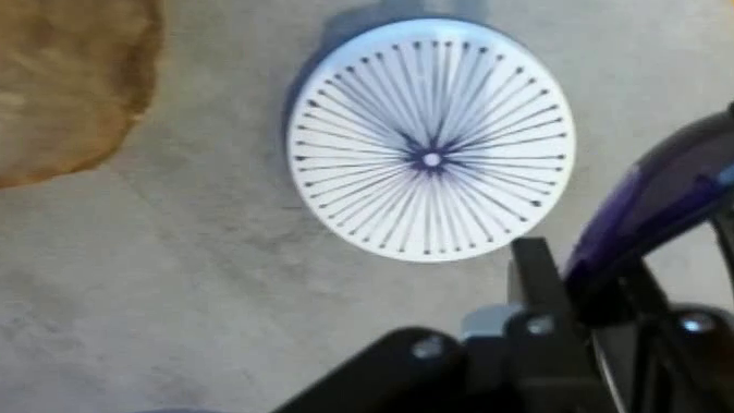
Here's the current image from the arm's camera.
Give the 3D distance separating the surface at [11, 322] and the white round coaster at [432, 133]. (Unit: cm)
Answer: 21.4
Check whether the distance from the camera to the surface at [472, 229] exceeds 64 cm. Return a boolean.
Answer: false
